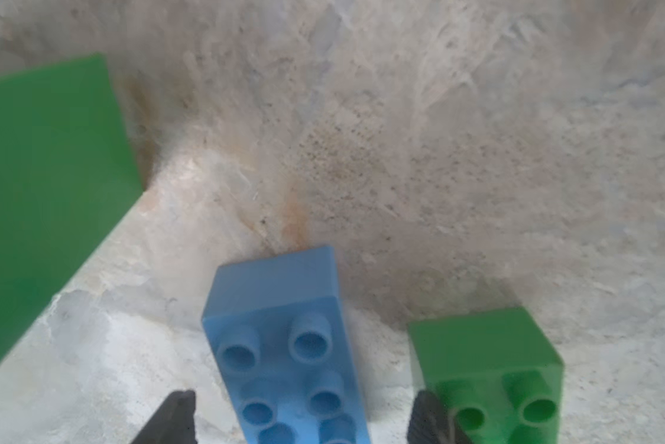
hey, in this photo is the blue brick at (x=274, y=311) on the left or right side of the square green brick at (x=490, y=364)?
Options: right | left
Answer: left
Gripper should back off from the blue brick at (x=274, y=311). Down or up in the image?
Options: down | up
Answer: down
